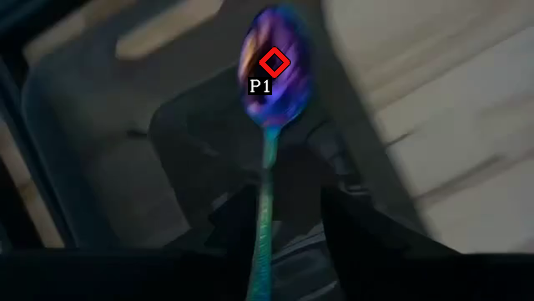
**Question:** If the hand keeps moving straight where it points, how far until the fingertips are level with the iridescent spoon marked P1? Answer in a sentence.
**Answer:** In the pointing direction, the distance still to close between the jaws and the iridescent spoon marked P1 is 56mm.

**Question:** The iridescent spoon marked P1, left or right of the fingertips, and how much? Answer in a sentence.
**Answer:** To be in line with the iridescent spoon marked P1, the fingertips should slide 7mm left.

